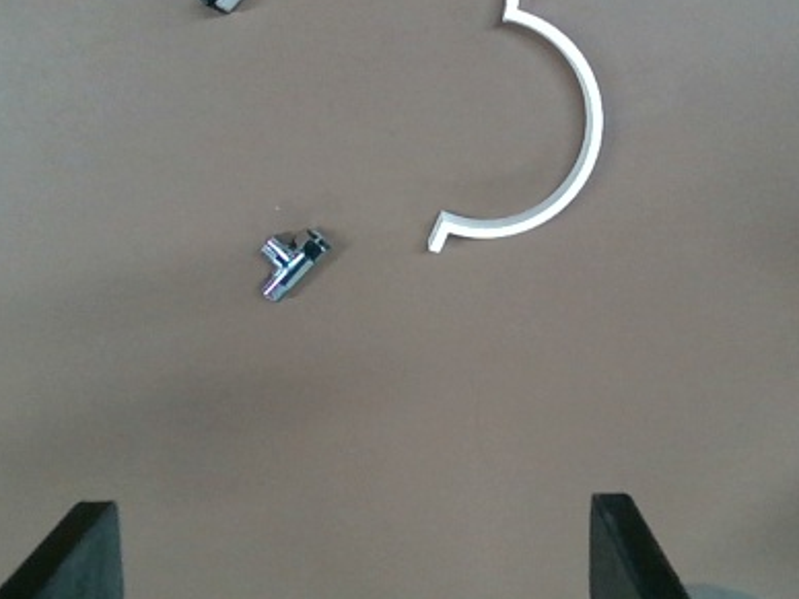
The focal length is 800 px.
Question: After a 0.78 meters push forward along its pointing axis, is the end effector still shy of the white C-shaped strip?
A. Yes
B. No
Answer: B.

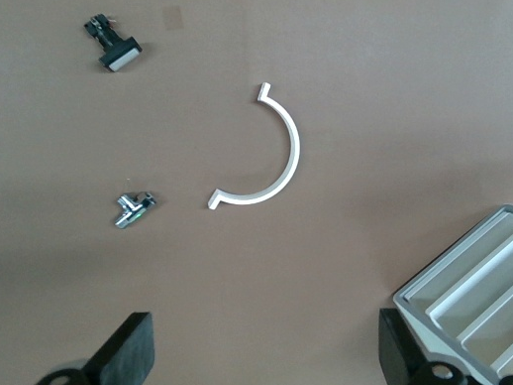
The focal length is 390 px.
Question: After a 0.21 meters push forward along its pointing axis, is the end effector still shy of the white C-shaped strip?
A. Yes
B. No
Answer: A.

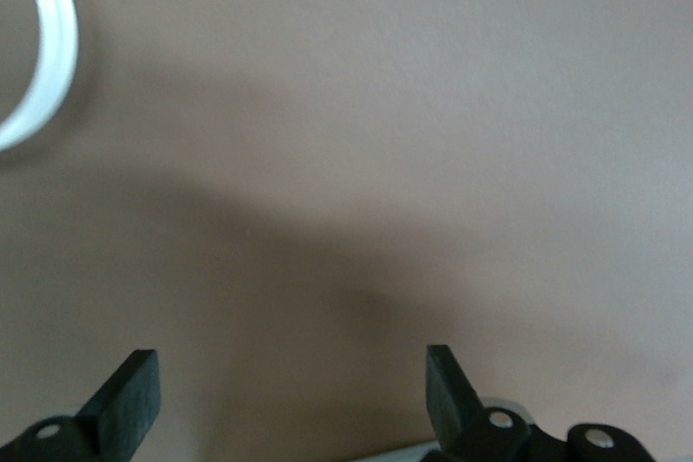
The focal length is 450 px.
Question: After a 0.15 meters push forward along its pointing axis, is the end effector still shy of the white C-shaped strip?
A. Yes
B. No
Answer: B.

